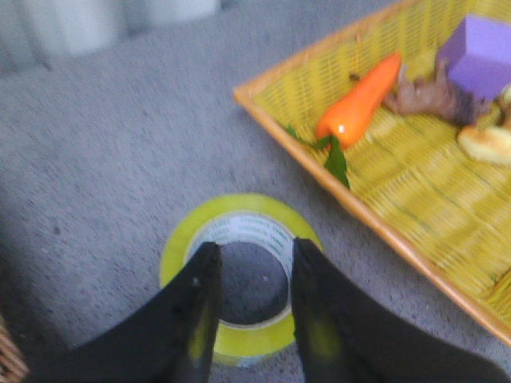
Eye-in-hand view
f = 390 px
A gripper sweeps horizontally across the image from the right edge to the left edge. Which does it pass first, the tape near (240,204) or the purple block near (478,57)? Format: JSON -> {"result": "the purple block"}
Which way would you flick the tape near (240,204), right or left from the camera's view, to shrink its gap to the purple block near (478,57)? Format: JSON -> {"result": "right"}
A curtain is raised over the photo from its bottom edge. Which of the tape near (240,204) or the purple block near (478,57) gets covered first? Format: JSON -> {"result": "the tape"}
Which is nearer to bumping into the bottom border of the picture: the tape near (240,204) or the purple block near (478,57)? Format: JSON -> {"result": "the tape"}
